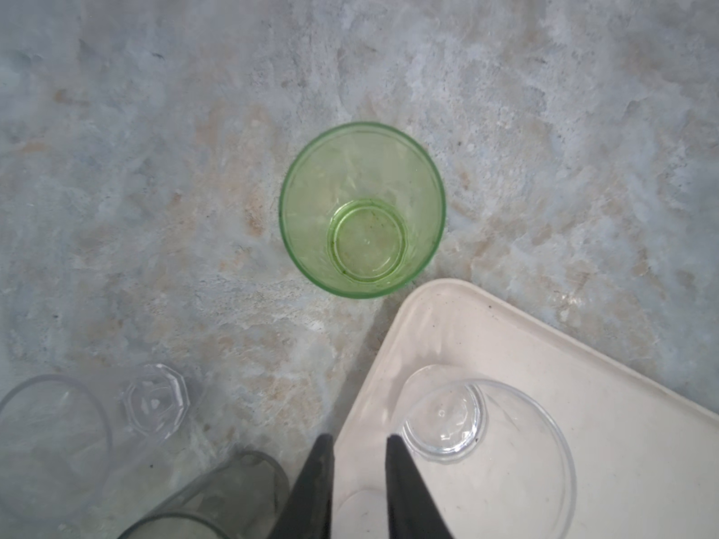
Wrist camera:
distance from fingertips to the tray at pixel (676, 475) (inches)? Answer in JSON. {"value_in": 8.9}
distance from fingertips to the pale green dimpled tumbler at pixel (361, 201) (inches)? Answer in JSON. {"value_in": 6.0}
